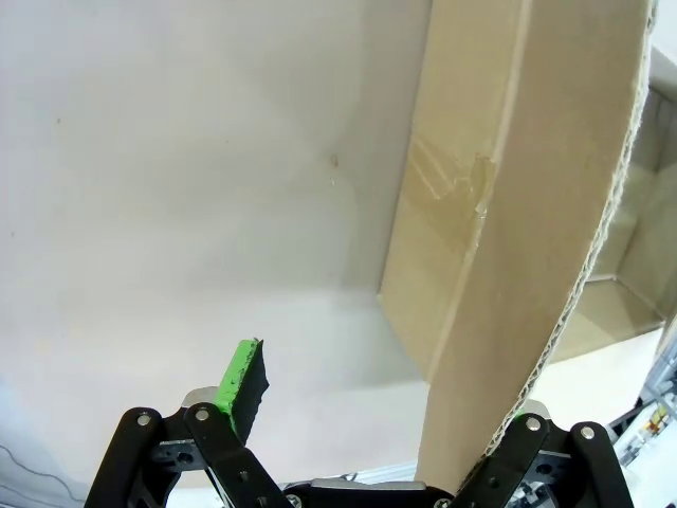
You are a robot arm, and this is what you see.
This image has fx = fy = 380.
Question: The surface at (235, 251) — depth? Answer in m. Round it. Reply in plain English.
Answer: The camera sees the surface at (235, 251) at a depth of 0.27 m.

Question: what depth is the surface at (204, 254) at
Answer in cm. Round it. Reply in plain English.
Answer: In camera coordinates, the surface at (204, 254) has a depth of 27 cm.

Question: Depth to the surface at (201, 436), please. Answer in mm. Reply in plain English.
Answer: Relative to the camera, the surface at (201, 436) sits at a depth of 88 mm.

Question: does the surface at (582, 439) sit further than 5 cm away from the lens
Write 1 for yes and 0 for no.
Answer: 1

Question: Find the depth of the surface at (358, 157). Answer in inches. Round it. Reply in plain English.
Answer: In camera coordinates, the surface at (358, 157) has a depth of 10 in.

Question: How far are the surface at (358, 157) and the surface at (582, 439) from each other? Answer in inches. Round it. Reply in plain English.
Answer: As the crow flies, the surface at (358, 157) to the surface at (582, 439) is 9 in.

